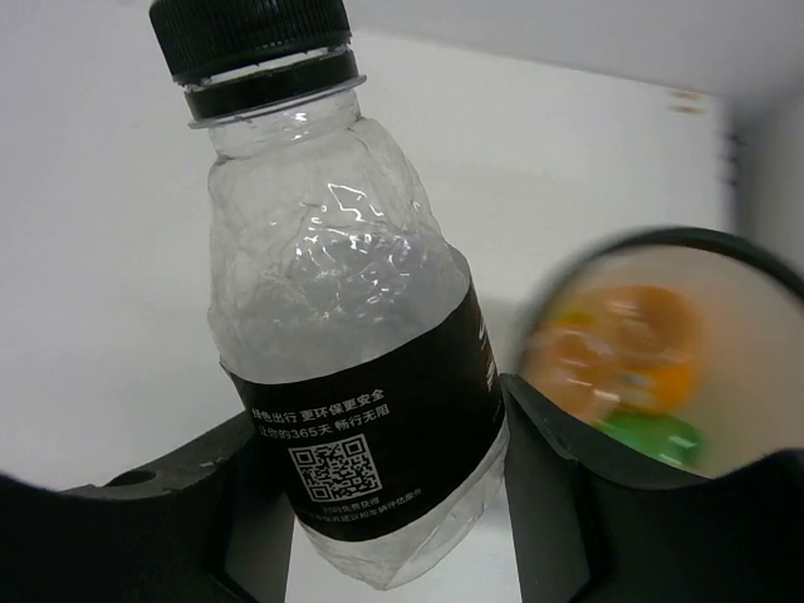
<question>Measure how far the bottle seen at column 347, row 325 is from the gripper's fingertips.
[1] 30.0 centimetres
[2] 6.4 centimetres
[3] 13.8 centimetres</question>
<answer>2</answer>
